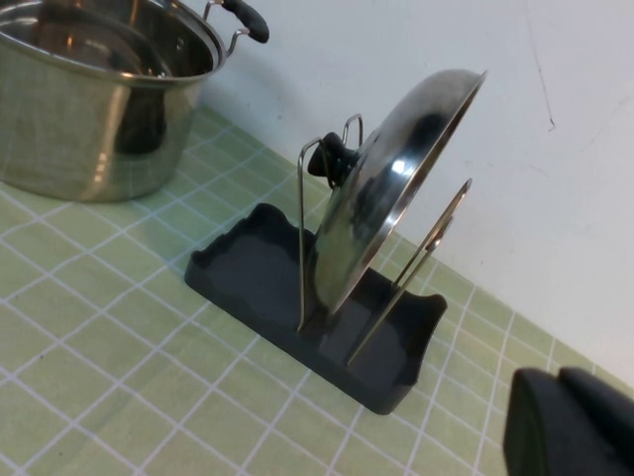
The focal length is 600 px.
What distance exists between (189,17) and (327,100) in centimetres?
17.8

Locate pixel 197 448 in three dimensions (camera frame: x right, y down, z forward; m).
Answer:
(-0.075, 0.126, 0.385)

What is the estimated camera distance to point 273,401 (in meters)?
0.438

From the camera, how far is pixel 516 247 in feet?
2.148

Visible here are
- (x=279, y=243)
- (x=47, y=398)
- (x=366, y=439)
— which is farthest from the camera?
(x=279, y=243)

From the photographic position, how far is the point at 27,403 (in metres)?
0.360

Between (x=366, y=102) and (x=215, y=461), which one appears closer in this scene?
(x=215, y=461)

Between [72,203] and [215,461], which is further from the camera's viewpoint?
[72,203]

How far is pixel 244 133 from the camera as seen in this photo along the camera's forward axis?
73.9 centimetres

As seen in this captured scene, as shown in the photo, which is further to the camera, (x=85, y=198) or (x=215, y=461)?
(x=85, y=198)

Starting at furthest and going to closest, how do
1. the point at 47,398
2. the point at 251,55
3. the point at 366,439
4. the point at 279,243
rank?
the point at 251,55
the point at 279,243
the point at 366,439
the point at 47,398

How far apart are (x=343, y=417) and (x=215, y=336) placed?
11.5 cm

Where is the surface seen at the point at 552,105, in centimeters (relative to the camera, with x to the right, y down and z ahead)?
(22.8, -14.0, 58.3)

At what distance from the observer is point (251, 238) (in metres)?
0.573

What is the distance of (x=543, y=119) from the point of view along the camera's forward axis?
0.592 metres

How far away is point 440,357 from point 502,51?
30.0 cm

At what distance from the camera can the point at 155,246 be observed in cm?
51.1

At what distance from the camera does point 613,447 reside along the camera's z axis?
8.8cm

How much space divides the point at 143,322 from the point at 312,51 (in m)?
0.383

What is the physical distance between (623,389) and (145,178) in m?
0.538

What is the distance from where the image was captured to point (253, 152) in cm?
70.9

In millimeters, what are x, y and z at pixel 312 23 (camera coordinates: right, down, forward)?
(-3, -250, 664)

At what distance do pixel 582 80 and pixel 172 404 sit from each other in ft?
1.505
